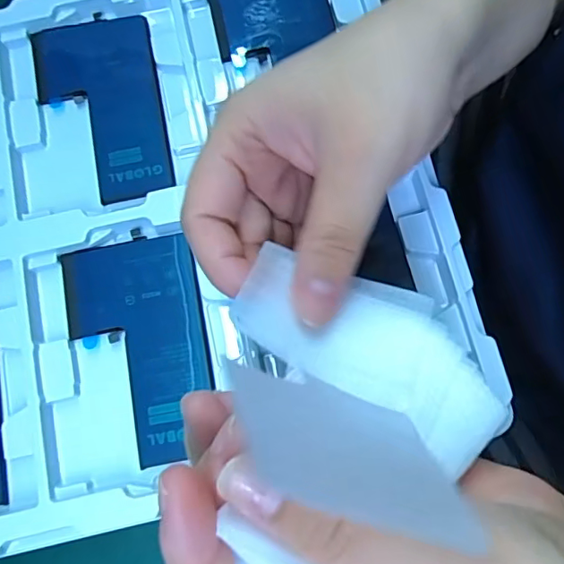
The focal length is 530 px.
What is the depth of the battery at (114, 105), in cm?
28.6
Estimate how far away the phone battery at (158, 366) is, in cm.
25.4
